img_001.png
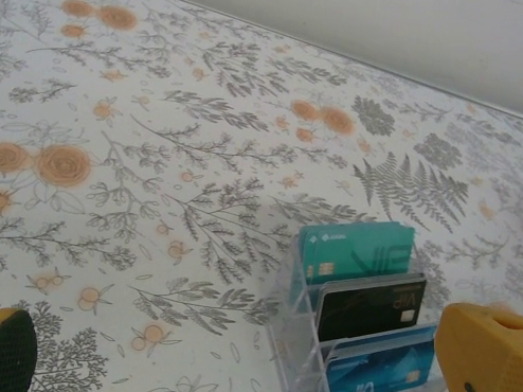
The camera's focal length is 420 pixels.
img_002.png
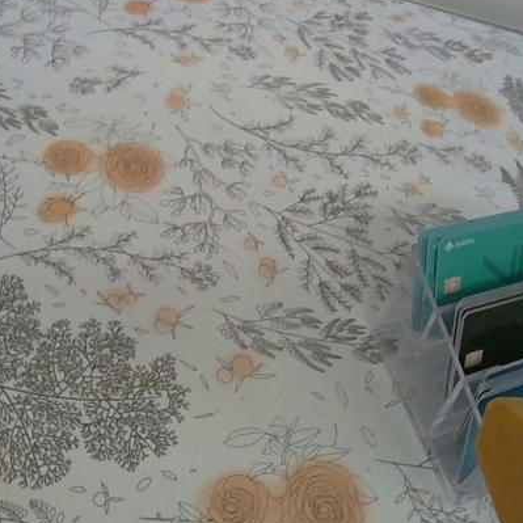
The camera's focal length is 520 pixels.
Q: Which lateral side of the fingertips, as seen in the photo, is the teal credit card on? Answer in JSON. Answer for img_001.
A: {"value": "right"}
